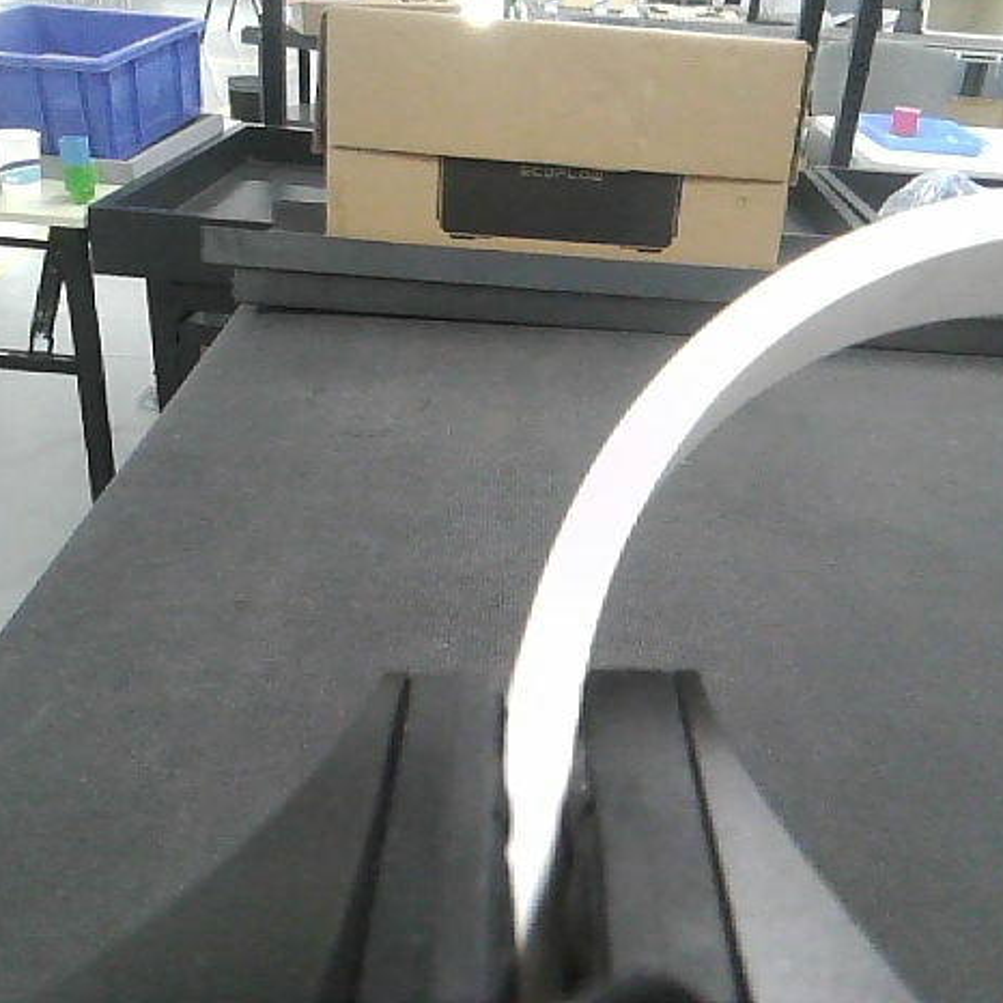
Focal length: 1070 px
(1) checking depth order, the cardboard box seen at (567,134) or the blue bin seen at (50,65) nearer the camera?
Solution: the cardboard box
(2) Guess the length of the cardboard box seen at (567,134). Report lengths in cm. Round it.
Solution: 45 centimeters
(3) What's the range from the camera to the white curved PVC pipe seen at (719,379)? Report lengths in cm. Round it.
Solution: 13 centimeters
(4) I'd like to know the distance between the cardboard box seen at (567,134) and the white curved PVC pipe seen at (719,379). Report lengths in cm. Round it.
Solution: 96 centimeters
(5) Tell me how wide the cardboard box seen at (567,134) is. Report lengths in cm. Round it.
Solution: 22 centimeters
